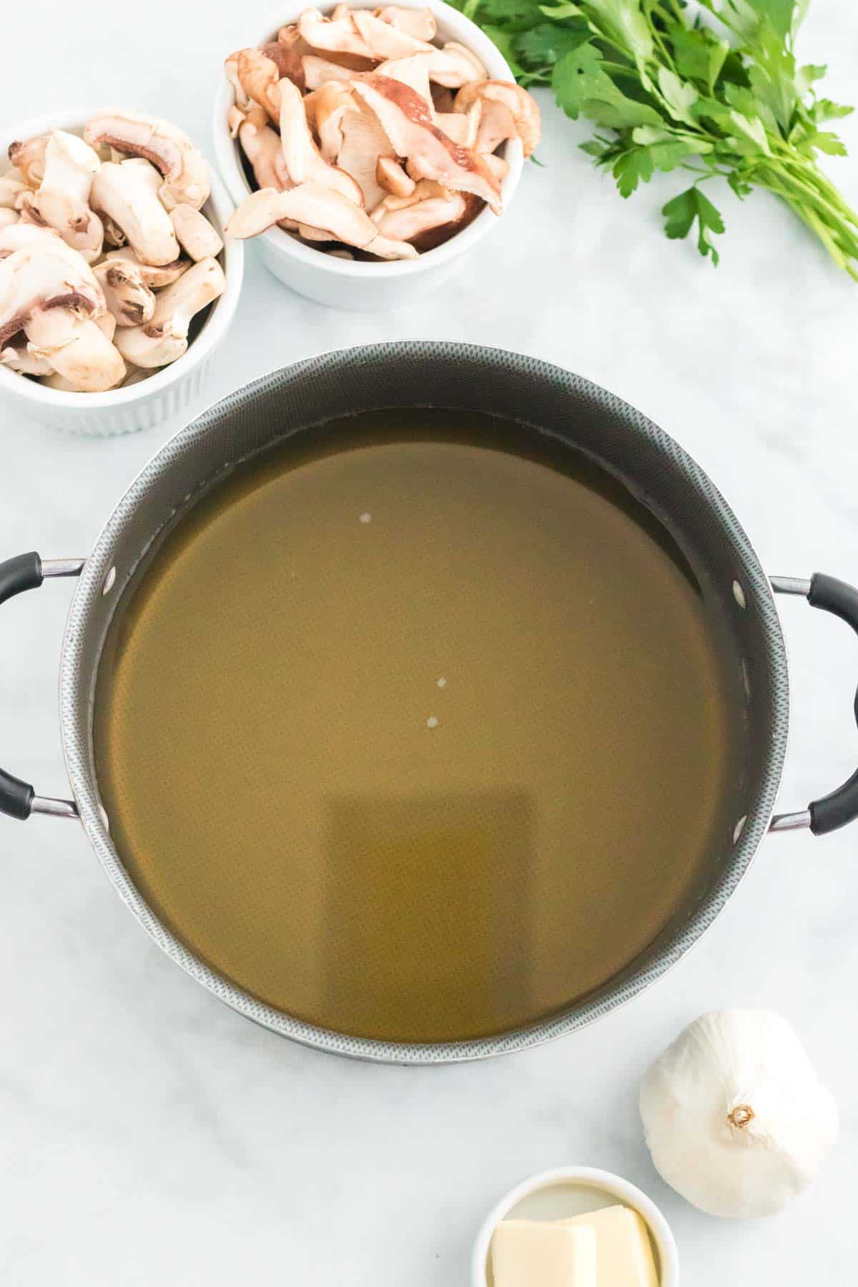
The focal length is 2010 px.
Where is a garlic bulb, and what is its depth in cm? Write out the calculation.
Pixel: (736, 1113)
Edges: (721, 1010), (754, 1214)
Span in pixels = √((754 − 721)² + (1214 − 1010)²) = 207 px
True span ≈ 7.3 cm
Distance from the camera = focal length × true span ÷ span in pixels = 2010 × 7.3 ÷ 207 = 70.9 cm
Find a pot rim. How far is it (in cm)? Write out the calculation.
Pixel: (579, 1009)
Edges: (75, 592), (759, 844)
Span in pixels = √((759 − 75)² + (844 − 592)²) = 729 px
True span ≈ 24.4 cm
Distance from the camera = focal length × true span ÷ span in pixels = 2010 × 24.4 ÷ 729 = 67.3 cm
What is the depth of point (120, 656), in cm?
73.8
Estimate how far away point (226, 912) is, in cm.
72.0
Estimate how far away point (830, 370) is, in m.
0.79
